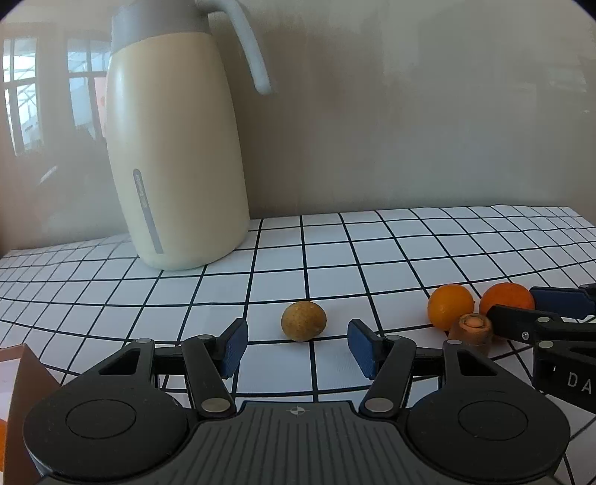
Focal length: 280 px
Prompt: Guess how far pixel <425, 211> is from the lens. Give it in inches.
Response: 13.1

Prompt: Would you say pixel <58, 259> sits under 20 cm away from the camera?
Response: No.

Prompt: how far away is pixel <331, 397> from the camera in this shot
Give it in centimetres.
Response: 14.2

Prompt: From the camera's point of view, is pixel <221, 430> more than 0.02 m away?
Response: Yes.

